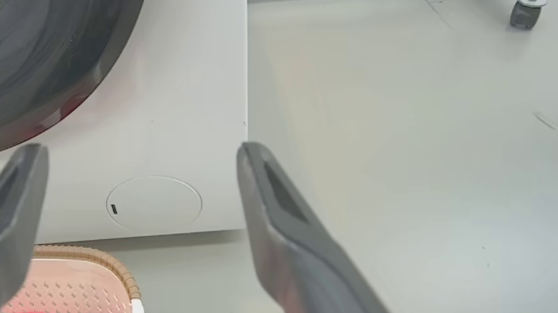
how far away is the basket at (81, 291) from the camera in this shot
A rough figure will do.
Answer: 44 cm
how far away is the surface at (131, 259) from the camera in this shot
A rough figure will do.
Answer: 61 cm
how far away is the surface at (201, 203) from the camera in this shot
A rough figure will do.
Answer: 58 cm
how far away is the surface at (543, 157) from the camera in this shot
A rough figure will do.
Answer: 80 cm
how far away is the surface at (224, 252) from the camera in this shot
A rough figure will do.
Answer: 63 cm
how far away is the surface at (146, 290) from the camera in this shot
A rough figure will do.
Answer: 58 cm
